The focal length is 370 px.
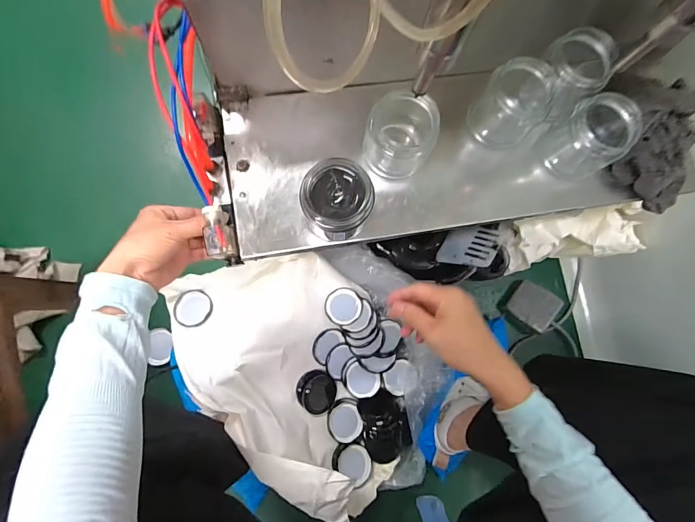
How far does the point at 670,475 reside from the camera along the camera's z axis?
36.5cm

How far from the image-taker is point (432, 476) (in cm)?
64.9

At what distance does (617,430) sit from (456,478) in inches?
11.96

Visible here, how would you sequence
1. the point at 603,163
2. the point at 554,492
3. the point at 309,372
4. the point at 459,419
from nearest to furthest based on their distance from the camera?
the point at 554,492
the point at 603,163
the point at 459,419
the point at 309,372

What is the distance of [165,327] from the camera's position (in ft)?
2.149

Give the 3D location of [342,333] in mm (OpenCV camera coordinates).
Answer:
(-9, 127, 643)

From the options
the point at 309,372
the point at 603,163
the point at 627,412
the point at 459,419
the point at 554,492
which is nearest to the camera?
the point at 554,492

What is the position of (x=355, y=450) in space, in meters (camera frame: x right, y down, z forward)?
(0.014, 0.319, 0.620)

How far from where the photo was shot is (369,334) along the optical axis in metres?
0.631

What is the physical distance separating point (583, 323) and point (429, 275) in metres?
0.304

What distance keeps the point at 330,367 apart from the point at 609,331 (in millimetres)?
497

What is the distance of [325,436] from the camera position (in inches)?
23.99

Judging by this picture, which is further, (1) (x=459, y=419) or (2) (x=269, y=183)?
(1) (x=459, y=419)

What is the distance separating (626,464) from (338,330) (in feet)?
1.372

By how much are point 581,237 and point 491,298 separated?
18.2cm

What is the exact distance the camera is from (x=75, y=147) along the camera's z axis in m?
0.665

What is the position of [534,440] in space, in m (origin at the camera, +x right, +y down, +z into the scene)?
(0.152, 0.146, 0.299)

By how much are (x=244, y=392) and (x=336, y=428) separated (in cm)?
17.6

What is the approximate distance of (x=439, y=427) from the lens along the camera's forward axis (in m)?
0.599

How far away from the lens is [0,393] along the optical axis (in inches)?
14.98

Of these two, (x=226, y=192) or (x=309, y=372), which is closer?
(x=226, y=192)

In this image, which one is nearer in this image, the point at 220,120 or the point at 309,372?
the point at 220,120

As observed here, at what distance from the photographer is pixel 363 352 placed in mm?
630
